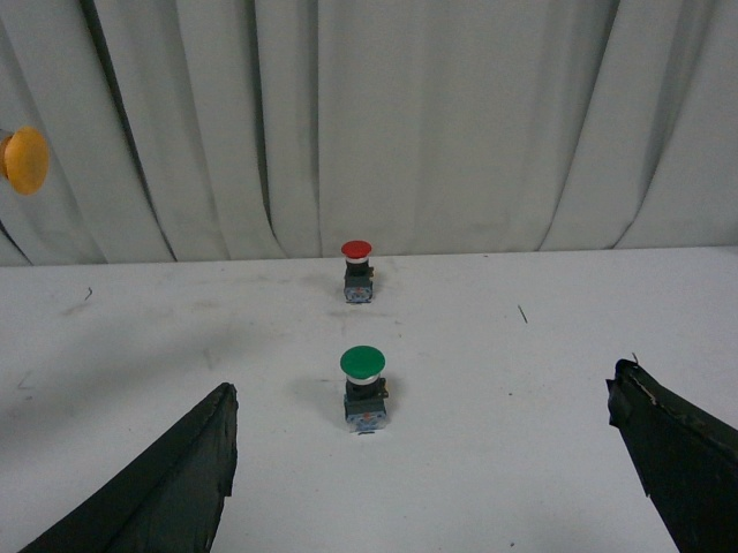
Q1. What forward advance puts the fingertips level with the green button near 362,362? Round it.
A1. About 23 centimeters

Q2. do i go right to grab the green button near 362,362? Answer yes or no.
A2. No

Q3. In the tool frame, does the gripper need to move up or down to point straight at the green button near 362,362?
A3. Down

